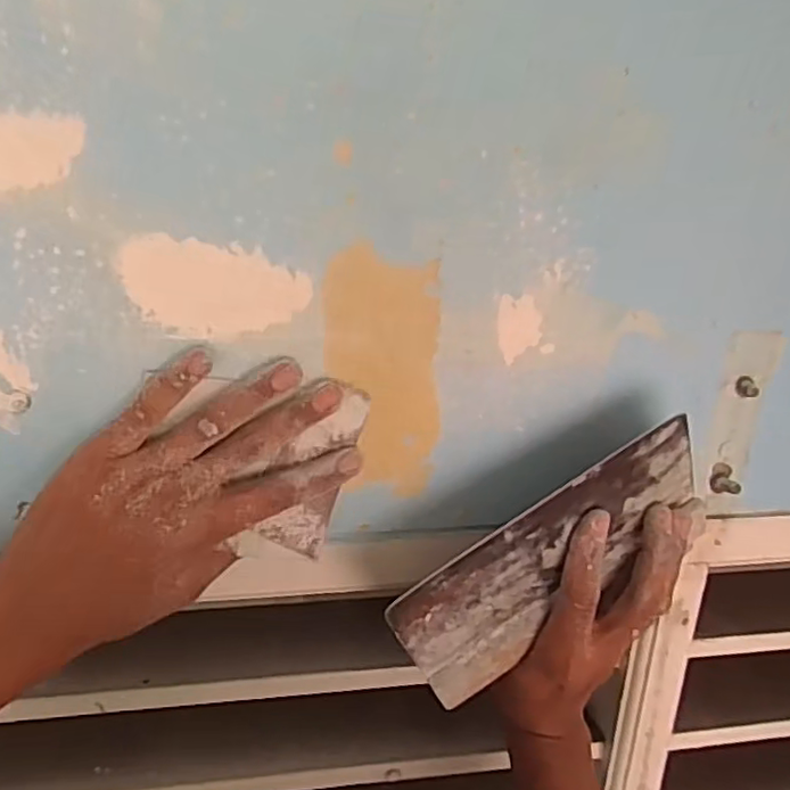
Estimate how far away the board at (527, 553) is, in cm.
39.1
